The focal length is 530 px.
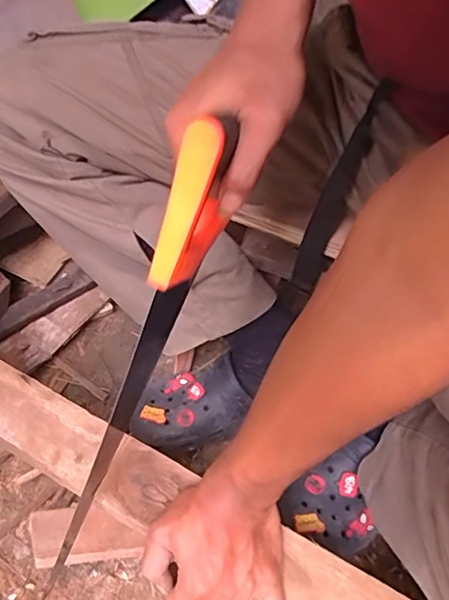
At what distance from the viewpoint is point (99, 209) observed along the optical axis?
53.4cm

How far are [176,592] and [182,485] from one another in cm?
8.7

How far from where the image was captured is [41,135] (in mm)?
491

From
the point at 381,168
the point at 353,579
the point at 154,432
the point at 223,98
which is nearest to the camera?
the point at 223,98

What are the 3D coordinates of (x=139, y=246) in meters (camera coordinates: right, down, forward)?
(-0.092, -0.051, 0.549)

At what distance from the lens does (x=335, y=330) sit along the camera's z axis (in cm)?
26.1

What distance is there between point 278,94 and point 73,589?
0.53 m

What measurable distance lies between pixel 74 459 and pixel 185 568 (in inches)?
5.23

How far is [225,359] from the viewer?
2.061 feet

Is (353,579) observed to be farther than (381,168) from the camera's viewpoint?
No

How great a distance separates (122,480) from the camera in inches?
17.14

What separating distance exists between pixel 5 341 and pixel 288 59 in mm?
509

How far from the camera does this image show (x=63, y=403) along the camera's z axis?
46.6 centimetres

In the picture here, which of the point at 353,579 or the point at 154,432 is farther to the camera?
the point at 154,432

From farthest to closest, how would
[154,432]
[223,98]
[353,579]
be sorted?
[154,432]
[353,579]
[223,98]

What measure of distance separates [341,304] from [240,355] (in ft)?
1.20

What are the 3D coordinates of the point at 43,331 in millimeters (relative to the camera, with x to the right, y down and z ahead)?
(-258, 48, 709)

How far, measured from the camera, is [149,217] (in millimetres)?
545

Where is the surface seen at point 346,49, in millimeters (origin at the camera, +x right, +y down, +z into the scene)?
(91, -199, 495)

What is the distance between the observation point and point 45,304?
714 millimetres

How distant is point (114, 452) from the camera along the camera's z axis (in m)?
0.45

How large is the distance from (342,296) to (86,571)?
0.49 meters
